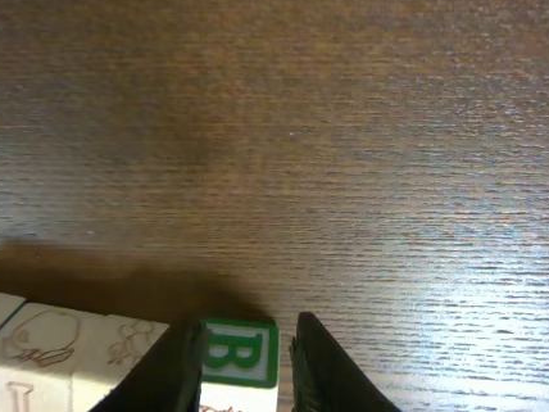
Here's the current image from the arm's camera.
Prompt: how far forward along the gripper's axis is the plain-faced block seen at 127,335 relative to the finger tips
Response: 0.032 m

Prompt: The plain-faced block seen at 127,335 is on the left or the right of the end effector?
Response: left

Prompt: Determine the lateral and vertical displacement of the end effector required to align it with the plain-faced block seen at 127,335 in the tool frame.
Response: 0.039 m left / 0.034 m down

